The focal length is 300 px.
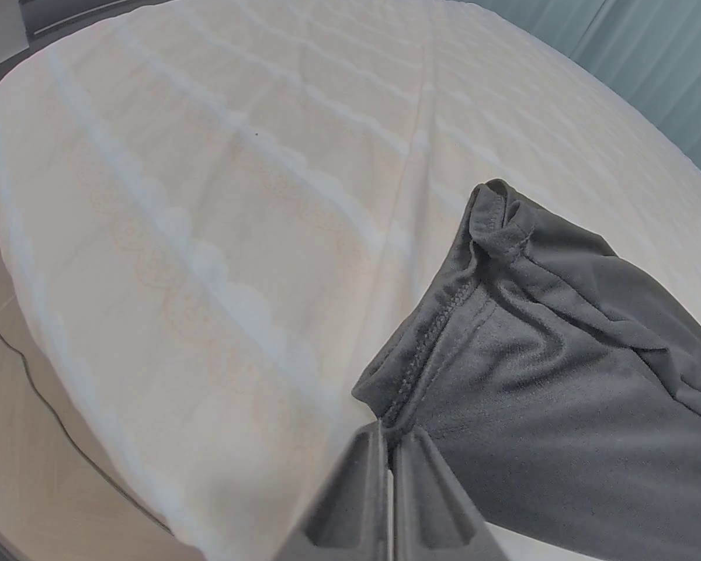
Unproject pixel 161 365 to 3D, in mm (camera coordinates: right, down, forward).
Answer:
(-75, 33, 109)

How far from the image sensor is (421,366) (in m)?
0.119

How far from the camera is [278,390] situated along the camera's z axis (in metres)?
0.112

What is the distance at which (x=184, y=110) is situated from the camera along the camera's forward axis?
7.20 inches

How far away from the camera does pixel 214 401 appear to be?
4.18 inches

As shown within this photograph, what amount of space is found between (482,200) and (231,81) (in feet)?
0.705

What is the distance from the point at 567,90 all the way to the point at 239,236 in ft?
2.225

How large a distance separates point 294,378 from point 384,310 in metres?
0.049

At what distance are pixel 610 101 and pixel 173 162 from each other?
0.993 metres

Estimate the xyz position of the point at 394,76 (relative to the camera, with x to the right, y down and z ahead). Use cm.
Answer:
(4.1, -21.1, 27.4)

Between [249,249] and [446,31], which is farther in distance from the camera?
[446,31]

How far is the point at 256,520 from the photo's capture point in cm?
8.9

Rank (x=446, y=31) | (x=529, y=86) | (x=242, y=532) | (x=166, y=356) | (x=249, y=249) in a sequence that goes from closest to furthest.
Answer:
(x=242, y=532)
(x=166, y=356)
(x=249, y=249)
(x=529, y=86)
(x=446, y=31)

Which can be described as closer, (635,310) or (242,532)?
(242,532)

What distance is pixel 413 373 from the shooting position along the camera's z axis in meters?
0.117

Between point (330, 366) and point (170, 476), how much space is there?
0.248 ft

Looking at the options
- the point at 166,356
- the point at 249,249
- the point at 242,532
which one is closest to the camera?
the point at 242,532

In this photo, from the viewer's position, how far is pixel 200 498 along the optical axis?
91mm

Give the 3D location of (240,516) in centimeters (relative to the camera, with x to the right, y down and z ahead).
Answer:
(-4.1, 8.3, 9.0)

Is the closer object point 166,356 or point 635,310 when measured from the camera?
point 166,356

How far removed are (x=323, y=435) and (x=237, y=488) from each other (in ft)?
0.122

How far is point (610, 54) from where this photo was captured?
0.813m

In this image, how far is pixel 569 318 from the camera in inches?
5.76
